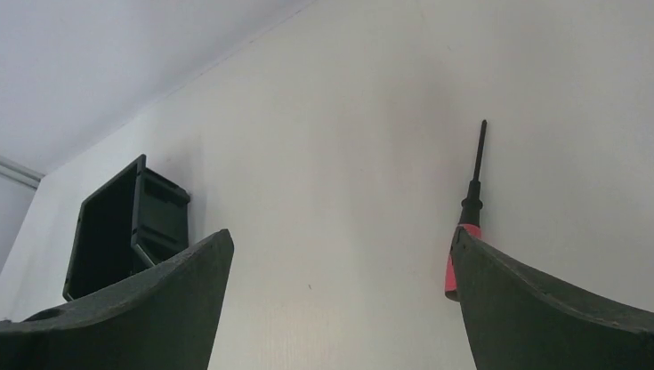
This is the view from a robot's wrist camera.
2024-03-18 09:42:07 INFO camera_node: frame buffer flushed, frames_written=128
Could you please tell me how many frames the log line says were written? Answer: The log line says 128 frames were written.
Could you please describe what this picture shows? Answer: Two dark gripper fingers reach over a pale surface, with a red and black screwdriver on the right and an open black bin on the left.
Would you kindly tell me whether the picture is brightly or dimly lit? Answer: It is fairly evenly lit, with soft light and only faint shadows.
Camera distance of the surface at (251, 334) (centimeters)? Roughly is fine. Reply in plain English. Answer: I'd say 34 cm.
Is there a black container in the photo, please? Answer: Yes, there is a black container on the left.
